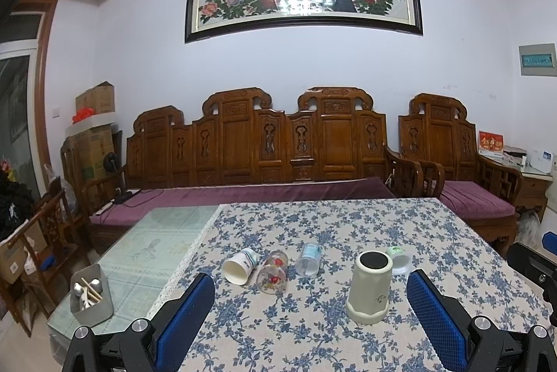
- Estimate the camera's range to the cream cup at (370, 287). No need to be exact. Say it as you would aloud.
- forty centimetres
- which one is more distant the carved wooden sofa at (253, 159) or the white paper cup at (239, 266)
- the carved wooden sofa
- Give your best guess for how wide the white paper cup at (239, 266) is. No need to be exact. Say it as you would aloud.
- seven centimetres
- What is the distance between the carved wooden sofa at (253, 159) and the cream cup at (370, 287), measured point to point? No need to be exact. Say it as you would aloud.
- one hundred forty-two centimetres
